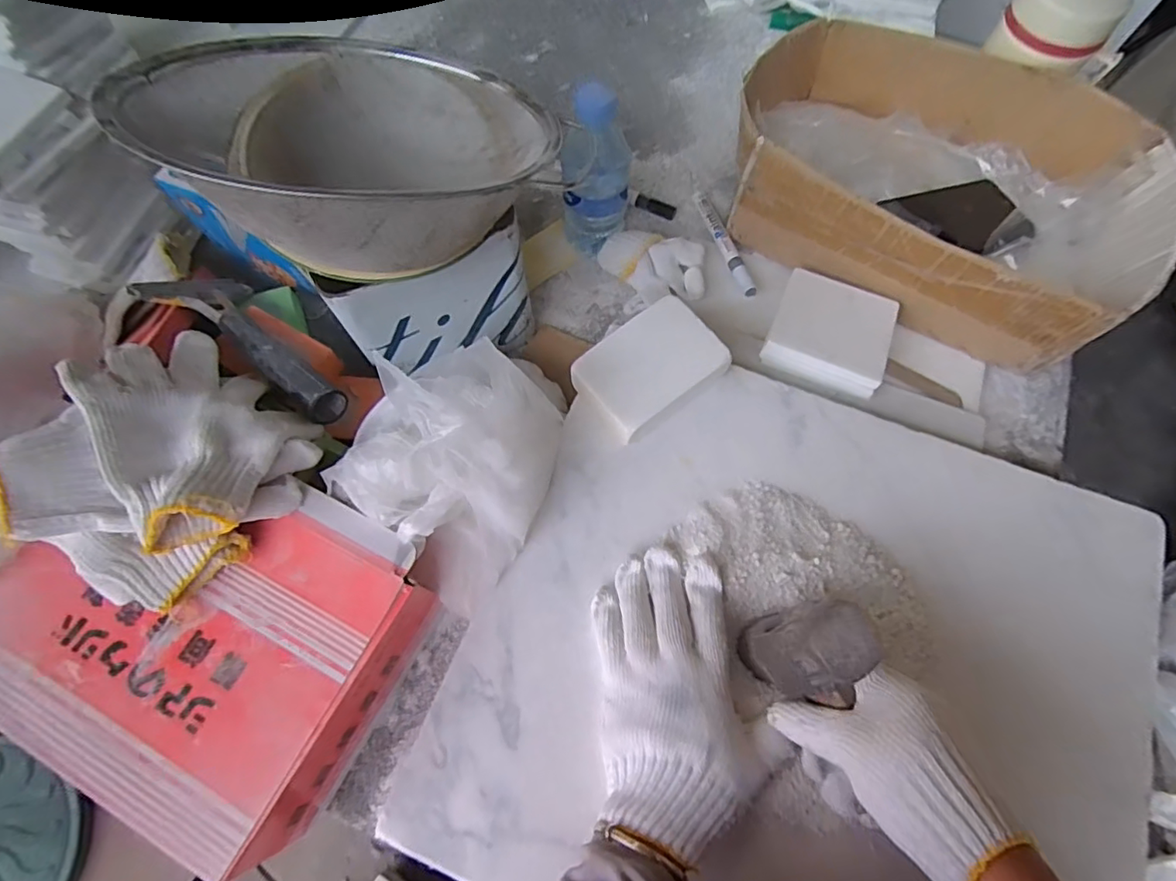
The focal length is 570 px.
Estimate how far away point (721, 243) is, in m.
0.573
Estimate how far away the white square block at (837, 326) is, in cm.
51.9
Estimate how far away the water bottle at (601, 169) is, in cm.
52.5
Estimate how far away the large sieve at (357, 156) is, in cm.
36.9
